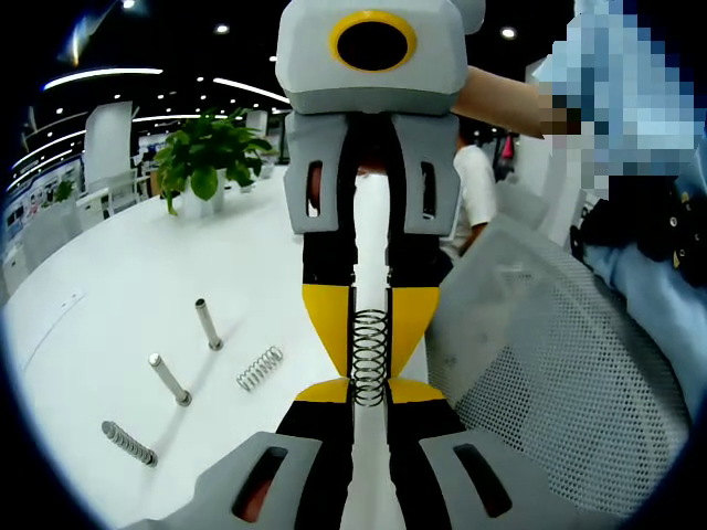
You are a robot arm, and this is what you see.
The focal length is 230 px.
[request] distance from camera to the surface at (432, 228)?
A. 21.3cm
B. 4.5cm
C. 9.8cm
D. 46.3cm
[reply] C. 9.8cm
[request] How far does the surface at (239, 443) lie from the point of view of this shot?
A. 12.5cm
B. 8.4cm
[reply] A. 12.5cm
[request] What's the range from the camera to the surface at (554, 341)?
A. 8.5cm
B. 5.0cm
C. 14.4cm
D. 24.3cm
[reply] C. 14.4cm
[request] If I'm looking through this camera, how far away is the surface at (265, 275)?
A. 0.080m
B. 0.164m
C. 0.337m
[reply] C. 0.337m
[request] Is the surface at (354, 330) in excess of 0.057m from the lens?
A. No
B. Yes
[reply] B. Yes
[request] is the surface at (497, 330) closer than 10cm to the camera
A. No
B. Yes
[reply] A. No
